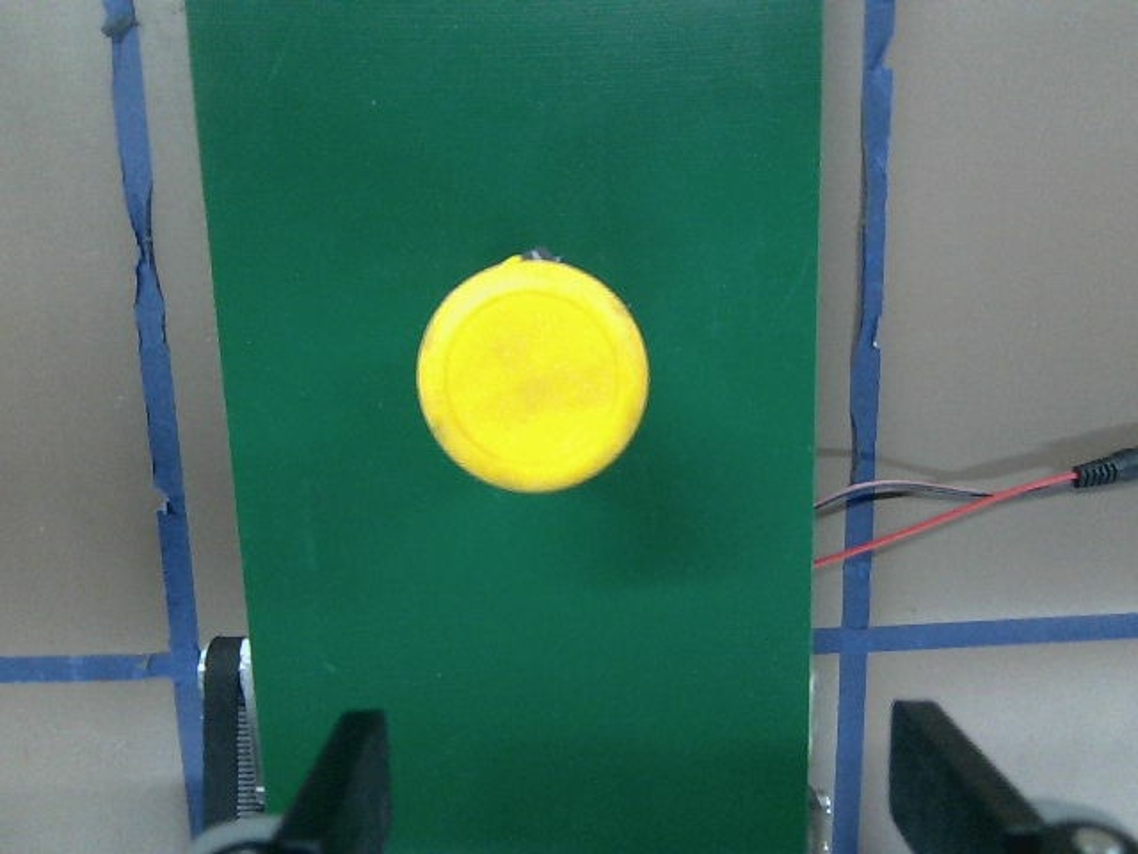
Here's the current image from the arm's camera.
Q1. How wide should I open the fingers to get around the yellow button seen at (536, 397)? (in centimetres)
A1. about 4.6 centimetres

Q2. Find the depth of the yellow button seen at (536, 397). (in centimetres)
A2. about 15.9 centimetres

